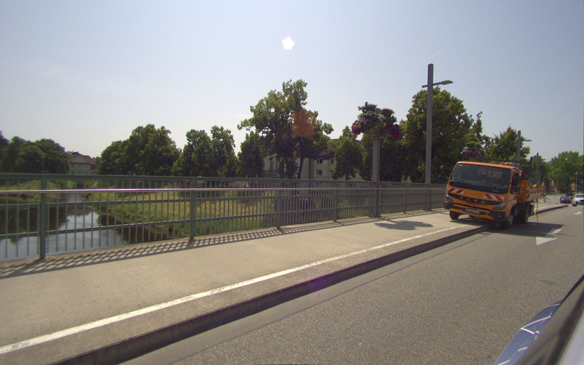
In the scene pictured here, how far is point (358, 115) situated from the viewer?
11.2m

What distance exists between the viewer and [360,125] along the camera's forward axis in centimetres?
1084

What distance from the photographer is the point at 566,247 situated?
7215 millimetres

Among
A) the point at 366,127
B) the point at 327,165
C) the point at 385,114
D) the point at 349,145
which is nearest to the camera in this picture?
the point at 366,127

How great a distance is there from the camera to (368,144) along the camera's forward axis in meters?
51.5

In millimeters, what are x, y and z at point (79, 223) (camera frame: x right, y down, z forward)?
(-3492, 716, 5054)

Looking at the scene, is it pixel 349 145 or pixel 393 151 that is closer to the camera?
pixel 393 151

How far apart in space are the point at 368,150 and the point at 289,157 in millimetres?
15741

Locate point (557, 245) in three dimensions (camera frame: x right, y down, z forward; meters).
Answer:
(6.53, 1.56, 7.33)

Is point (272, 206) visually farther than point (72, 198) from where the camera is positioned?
Yes

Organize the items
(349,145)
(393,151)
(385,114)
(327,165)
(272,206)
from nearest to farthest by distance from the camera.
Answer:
(272,206) → (385,114) → (393,151) → (349,145) → (327,165)

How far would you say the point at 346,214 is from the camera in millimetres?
10199

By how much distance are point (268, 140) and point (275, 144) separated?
108 inches

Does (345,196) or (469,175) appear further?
(469,175)

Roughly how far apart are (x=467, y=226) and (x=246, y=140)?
5983 centimetres

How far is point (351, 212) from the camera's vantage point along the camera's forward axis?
1056 centimetres

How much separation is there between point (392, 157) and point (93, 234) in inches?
1853

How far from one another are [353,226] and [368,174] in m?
44.4

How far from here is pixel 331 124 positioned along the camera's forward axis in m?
49.1

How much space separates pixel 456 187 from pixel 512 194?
1666mm

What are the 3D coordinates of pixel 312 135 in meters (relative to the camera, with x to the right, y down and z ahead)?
(3.98, -6.78, 49.19)

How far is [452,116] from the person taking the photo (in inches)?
1691

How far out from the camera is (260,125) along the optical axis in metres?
50.8
